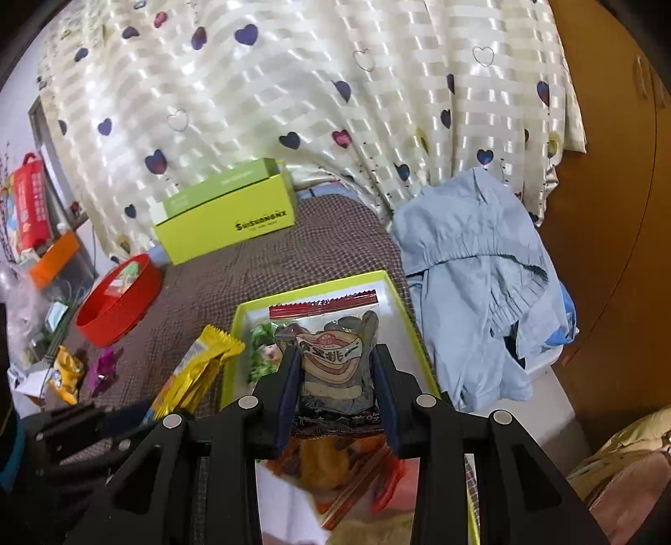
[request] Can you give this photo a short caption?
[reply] Gripper lifting a candy bag indoors
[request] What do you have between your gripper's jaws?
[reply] A clear and red packet of dark sweets
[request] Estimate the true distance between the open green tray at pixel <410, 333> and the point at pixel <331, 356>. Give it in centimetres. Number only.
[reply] 8.9
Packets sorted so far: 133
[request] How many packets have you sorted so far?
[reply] 133 packets
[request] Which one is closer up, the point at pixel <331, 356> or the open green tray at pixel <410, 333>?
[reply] point at pixel <331, 356>
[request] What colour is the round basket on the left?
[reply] Red
